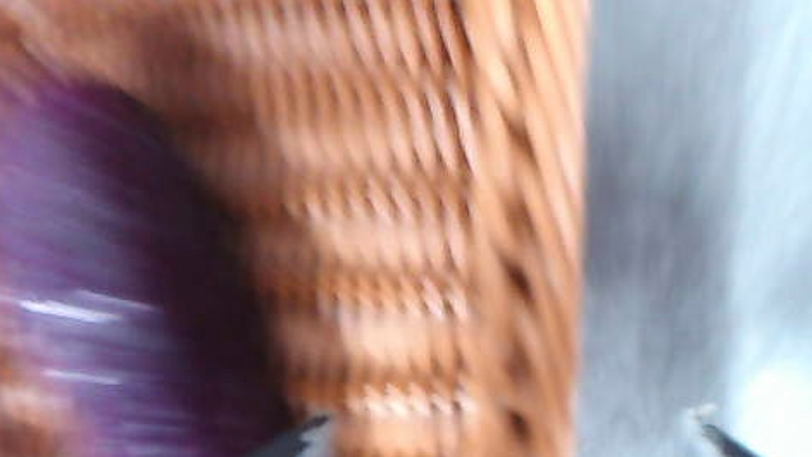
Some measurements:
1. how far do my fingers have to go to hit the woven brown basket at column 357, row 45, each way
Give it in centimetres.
It needs 3.7 centimetres to the left, 5.9 centimetres up and 6.9 centimetres forward.
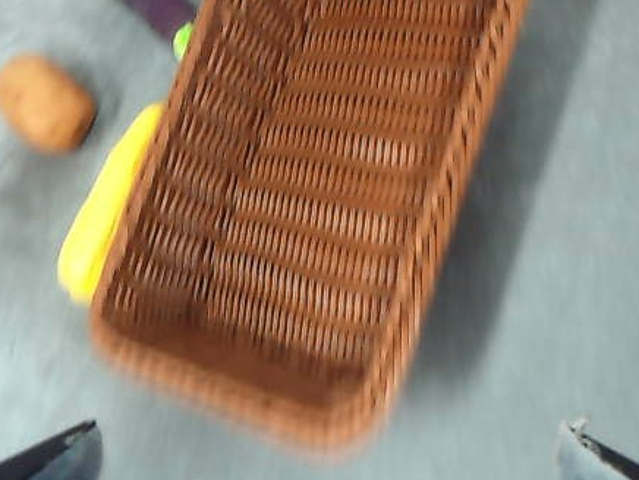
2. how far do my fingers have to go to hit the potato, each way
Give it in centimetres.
It needs 21.1 centimetres to the left, 3.9 centimetres up and 37.7 centimetres forward.
